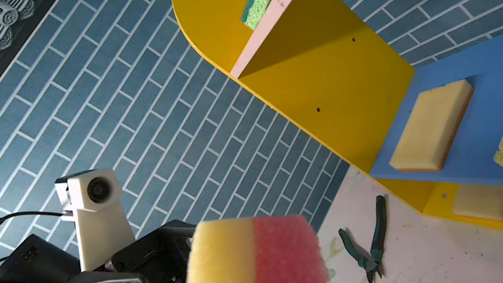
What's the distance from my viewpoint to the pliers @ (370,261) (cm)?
55.2cm
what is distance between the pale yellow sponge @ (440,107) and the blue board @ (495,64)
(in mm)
78mm
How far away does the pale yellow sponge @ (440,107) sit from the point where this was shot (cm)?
36.9cm
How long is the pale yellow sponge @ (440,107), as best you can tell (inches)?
4.7in
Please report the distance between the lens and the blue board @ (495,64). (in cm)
35.1cm
